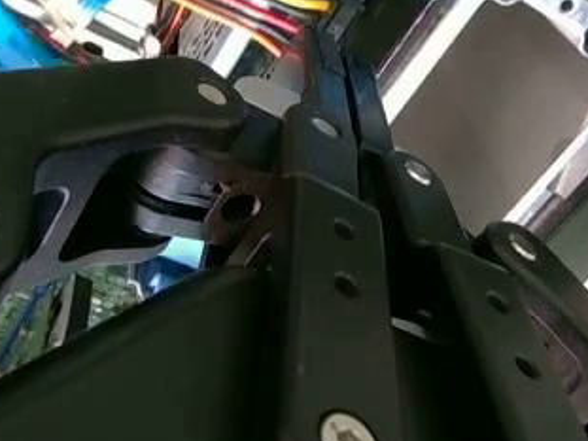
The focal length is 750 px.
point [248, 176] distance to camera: 12.0 cm.
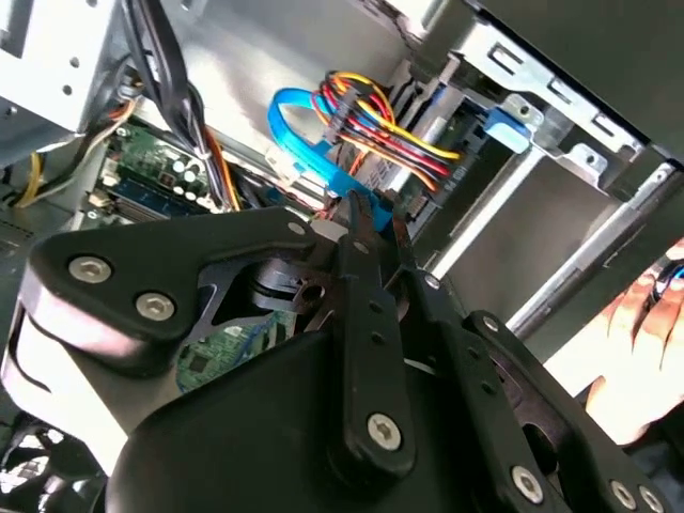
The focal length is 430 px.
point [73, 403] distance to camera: 6.9 cm.
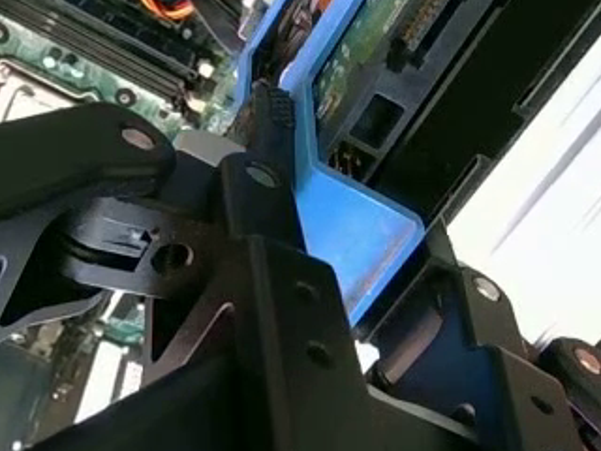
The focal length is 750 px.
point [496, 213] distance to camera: 47.9 cm.
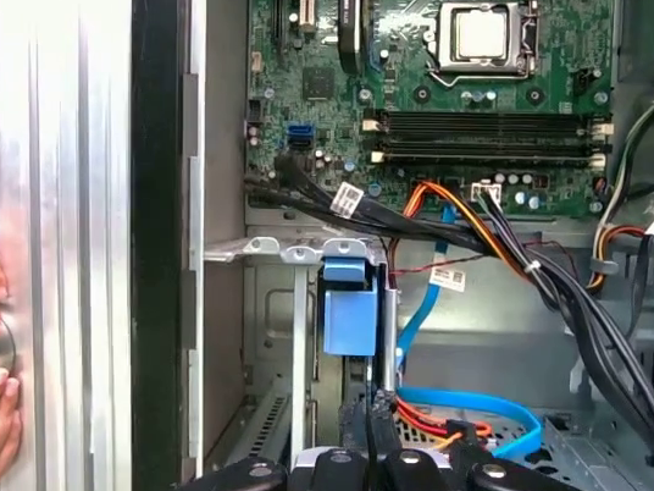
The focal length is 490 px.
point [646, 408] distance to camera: 22.6 cm.
